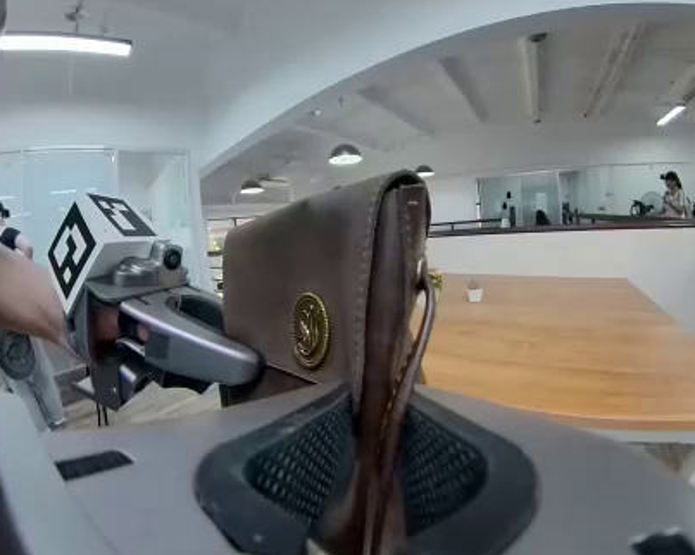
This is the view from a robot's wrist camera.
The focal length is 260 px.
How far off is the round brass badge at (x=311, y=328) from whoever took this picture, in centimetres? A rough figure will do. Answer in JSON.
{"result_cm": 13}
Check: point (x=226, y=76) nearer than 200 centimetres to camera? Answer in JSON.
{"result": false}
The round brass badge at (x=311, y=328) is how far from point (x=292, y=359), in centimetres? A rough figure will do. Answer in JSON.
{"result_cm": 3}
